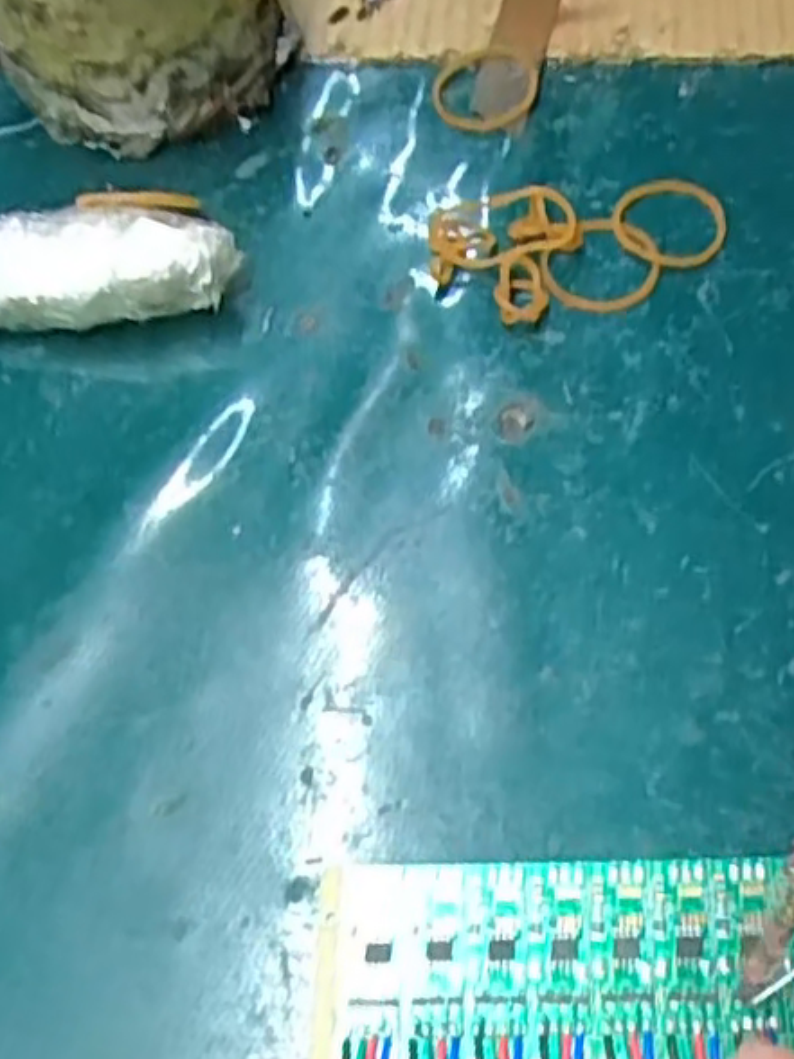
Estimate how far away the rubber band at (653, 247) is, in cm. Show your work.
Opposite edges: (611, 225), (728, 225)
Real span ≈ 3.2 cm
Apparent span = 728 − 611 = 117 px
Focal length ≈ 1100 px
Distance = focal length × real span / apparent span = 1100 × 3.2 / 117 = 30.1 cm
